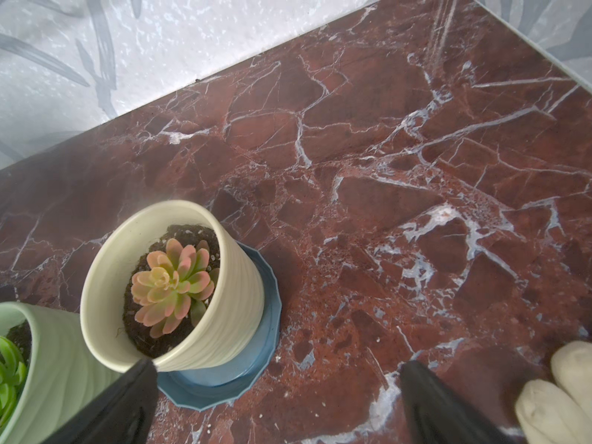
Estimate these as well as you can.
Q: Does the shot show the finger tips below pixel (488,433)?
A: No.
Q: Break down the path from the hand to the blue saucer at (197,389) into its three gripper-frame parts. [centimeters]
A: Estimate: 6.9 cm left, 12.5 cm down and 7.1 cm forward.
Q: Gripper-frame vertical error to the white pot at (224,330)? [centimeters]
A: In the end effector's frame, the vertical correction needed to align with the white pot at (224,330) is 3.9 cm down.
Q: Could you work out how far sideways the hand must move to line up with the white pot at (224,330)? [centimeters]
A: Close to 3.5 cm left.
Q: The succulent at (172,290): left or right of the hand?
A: Left.
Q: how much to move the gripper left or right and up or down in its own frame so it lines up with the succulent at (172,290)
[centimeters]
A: In the tool frame, pointing the fingers straight at the succulent at (172,290) calls for a shift of 7.0 cm left and 2.2 cm down.
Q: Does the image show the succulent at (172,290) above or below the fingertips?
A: The succulent at (172,290) appears above the fingertips in the image.
